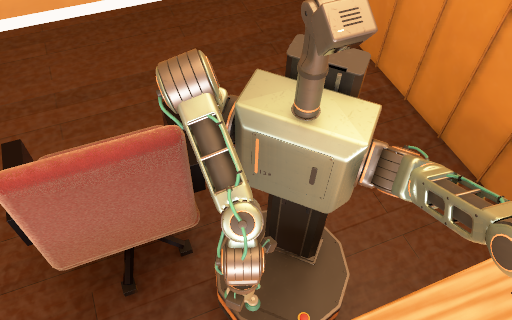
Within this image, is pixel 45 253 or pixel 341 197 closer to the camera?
pixel 341 197

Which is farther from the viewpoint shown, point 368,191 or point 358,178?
point 368,191

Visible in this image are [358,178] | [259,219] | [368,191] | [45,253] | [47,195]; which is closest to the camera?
[259,219]

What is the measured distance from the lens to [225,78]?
2.88 meters

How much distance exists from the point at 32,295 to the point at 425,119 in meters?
2.36

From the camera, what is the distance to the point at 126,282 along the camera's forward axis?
1923mm

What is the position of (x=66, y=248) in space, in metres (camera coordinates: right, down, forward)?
(-0.626, 0.292, 1.425)

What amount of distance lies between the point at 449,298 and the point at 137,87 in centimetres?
223.0

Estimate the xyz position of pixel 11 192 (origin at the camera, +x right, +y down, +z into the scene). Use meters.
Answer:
(-0.648, 0.086, 1.143)

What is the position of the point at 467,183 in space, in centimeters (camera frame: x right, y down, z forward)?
(41.4, 4.6, 84.4)

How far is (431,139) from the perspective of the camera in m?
2.60

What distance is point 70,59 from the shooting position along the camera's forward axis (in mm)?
2956

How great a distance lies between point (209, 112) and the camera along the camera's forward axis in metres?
0.73

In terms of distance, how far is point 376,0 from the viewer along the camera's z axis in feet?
9.18

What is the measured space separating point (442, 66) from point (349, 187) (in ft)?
5.53

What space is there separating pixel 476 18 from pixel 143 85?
1.96 m

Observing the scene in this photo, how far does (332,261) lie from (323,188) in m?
0.84

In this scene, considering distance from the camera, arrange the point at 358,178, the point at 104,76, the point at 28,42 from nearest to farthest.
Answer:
the point at 358,178, the point at 104,76, the point at 28,42

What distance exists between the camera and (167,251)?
2098mm

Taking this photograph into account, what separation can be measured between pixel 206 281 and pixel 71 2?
8.227 ft

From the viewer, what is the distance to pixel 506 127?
213.2 cm

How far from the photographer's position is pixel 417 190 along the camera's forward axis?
2.912 ft

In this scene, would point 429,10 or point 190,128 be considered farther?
point 429,10
